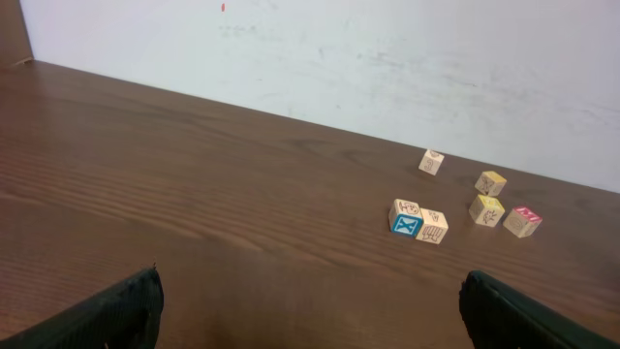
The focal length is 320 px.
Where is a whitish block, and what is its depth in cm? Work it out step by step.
Position in the image: (433, 229)
Edge pixels: (429, 241), (435, 212)
Apparent size = √((435 − 429)² + (241 − 212)²) = 30 px
True size ≈ 3.6 cm
Depth = focal length × true size / apparent size = 320 × 3.6 / 30 = 38.4 cm
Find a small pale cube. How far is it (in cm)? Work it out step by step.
Position in the image: (405, 216)
Edge pixels: (402, 233), (410, 202)
Apparent size = √((410 − 402)² + (233 − 202)²) = 32 px
True size ≈ 3.9 cm
Depth = focal length × true size / apparent size = 320 × 3.9 / 32 = 39.0 cm
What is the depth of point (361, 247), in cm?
35.3
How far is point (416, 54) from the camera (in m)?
0.536
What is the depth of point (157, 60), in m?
0.571
